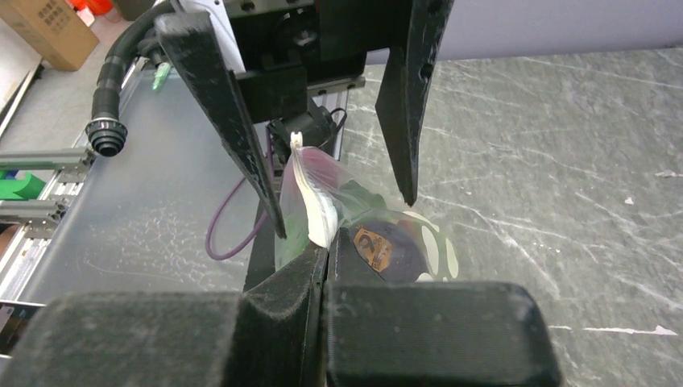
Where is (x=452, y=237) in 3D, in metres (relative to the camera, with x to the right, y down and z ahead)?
(0.152, 0.066, 0.510)

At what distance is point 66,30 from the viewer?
109.4 centimetres

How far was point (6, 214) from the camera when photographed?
64.4 centimetres

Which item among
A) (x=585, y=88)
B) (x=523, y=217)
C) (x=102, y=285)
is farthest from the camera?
(x=585, y=88)

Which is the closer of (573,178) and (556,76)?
(573,178)

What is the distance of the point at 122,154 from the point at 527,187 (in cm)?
75.5

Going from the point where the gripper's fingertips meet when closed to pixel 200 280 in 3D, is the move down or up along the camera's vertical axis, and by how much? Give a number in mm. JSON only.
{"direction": "down", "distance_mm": 116}

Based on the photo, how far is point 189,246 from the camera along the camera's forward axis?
565 millimetres

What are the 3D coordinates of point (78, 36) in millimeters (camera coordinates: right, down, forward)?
(-881, -507, 1130)

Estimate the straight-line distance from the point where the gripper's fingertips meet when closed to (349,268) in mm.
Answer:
53

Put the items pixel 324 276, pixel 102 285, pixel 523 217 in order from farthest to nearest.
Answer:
pixel 102 285 → pixel 523 217 → pixel 324 276

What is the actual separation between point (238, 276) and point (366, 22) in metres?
0.446

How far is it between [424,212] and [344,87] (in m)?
0.338

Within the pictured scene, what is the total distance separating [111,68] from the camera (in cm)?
77.6

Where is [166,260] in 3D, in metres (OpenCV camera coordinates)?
(-0.292, 0.109, 0.559)

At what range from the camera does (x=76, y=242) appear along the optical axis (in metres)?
0.607

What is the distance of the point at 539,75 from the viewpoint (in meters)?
0.648

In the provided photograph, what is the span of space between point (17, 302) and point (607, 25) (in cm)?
112.2

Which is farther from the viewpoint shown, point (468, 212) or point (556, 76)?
point (556, 76)

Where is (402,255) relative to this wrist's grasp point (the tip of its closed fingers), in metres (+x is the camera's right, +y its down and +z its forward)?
(0.033, 0.012, 0.023)

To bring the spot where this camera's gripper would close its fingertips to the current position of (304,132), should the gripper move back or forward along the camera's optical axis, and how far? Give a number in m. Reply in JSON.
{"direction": "forward", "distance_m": 0.331}

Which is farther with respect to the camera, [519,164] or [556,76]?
[556,76]

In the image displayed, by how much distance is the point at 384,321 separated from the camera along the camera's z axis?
0.032 metres

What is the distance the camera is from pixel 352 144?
0.630 m

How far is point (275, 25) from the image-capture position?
171 mm

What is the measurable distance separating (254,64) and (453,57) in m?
0.633

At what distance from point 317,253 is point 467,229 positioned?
0.447 m
